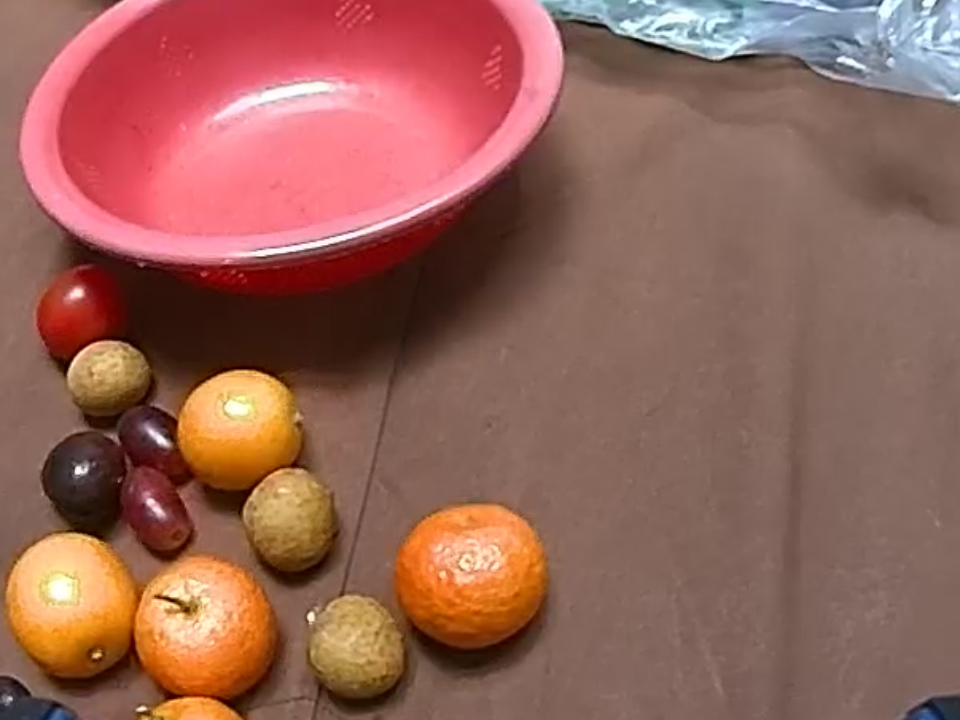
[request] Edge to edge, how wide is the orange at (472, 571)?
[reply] Just about 3.8 cm.
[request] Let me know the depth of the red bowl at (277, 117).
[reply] Around 38.6 cm.
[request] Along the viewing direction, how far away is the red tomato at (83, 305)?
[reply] It's about 30.2 cm away.
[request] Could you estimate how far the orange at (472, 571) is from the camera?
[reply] It's about 23.8 cm away.
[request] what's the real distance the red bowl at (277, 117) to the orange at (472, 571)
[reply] Looks like 23.6 cm.
